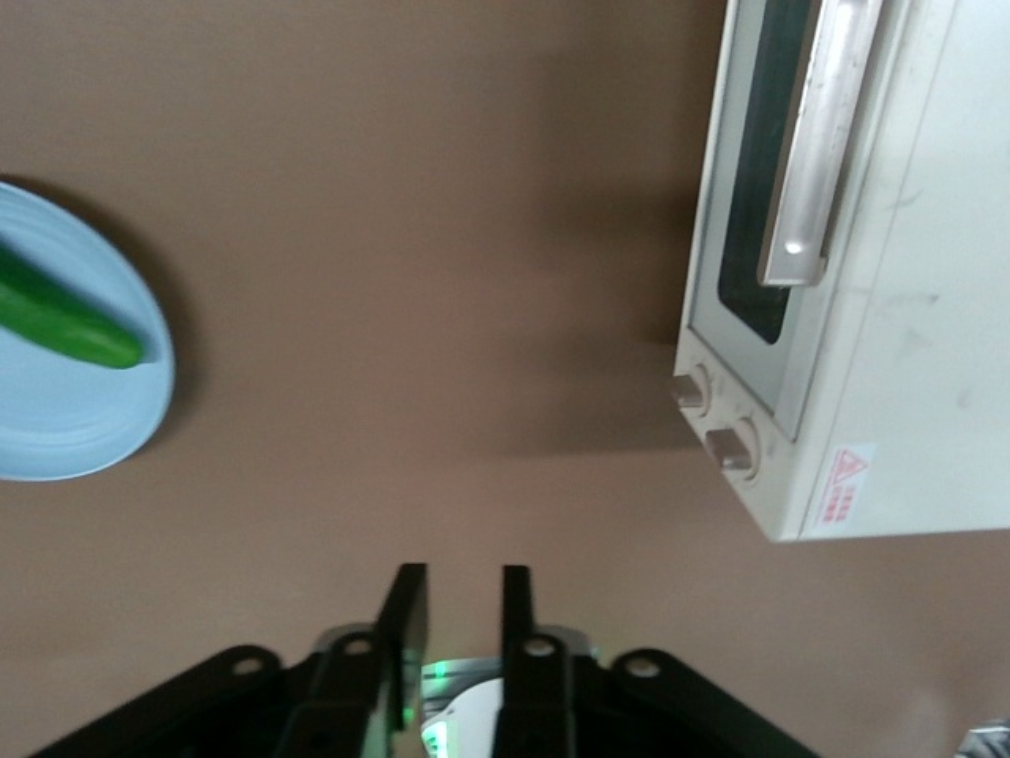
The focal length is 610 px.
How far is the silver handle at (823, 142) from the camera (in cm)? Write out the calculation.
Actual size: about 2.5 cm
Opposite edges: (786, 134), (845, 147)
Size in pixels = sqrt((845 - 786)^2 + (147 - 134)^2) = 60 px
Depth = focal length * actual size / size in pixels = 610 * 2.5 / 60 = 25.4 cm
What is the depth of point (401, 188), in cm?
41.4
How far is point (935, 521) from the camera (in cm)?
33.4
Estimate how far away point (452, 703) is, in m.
0.647
